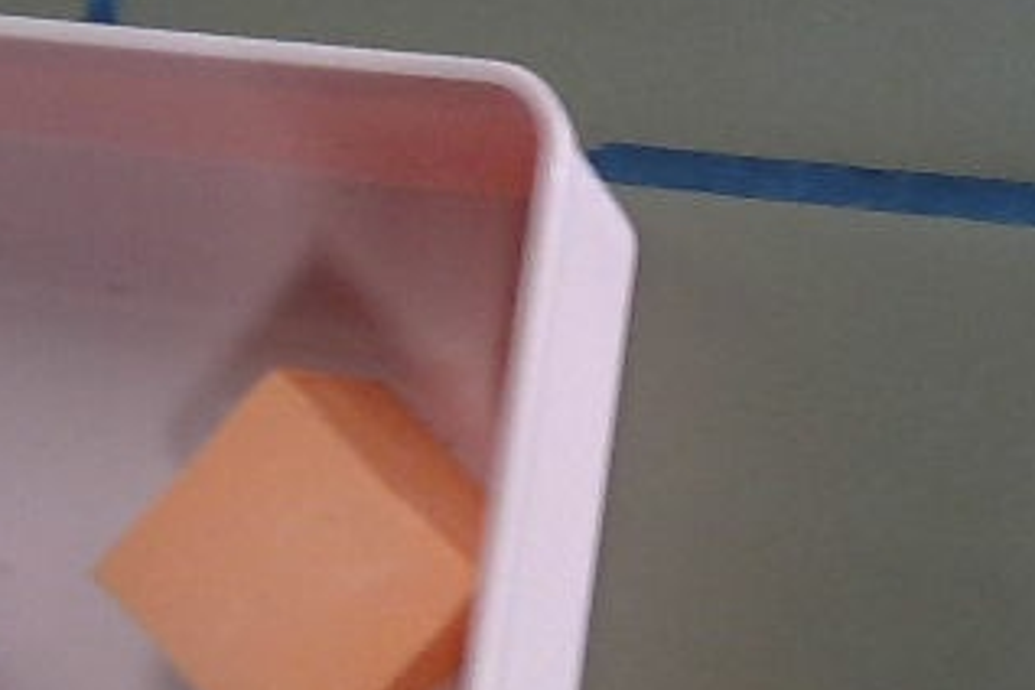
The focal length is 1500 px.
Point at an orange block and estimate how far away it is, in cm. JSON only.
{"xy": [297, 574], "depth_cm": 30.6}
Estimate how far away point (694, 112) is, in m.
0.36
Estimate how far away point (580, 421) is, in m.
0.31
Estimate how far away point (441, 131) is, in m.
0.31
